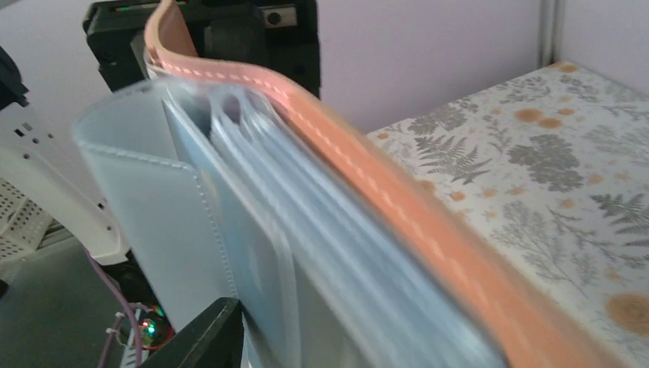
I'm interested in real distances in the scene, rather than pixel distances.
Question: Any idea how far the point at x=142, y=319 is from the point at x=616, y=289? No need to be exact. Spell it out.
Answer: Five hundred seventy-seven millimetres.

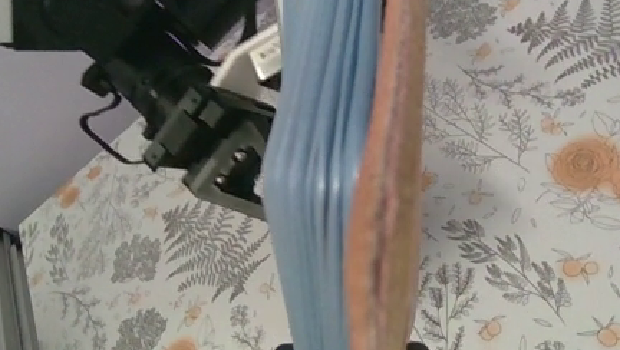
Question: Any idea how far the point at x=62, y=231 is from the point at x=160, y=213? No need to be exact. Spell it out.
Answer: One hundred forty-five millimetres.

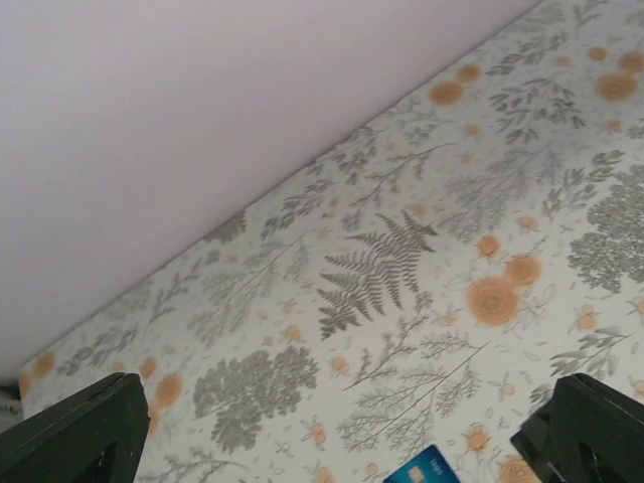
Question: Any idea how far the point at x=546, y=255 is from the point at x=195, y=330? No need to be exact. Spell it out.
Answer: Three hundred sixty-two millimetres.

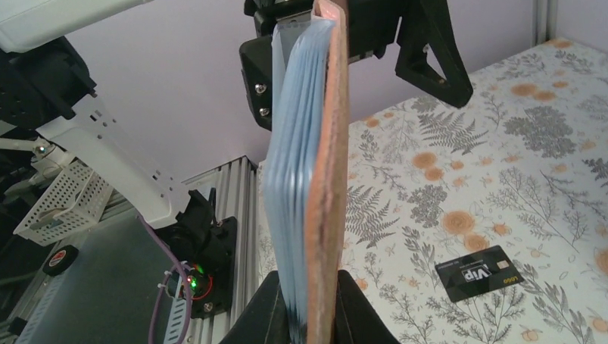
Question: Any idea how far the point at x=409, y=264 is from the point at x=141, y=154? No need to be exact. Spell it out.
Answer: Three hundred ninety-one millimetres.

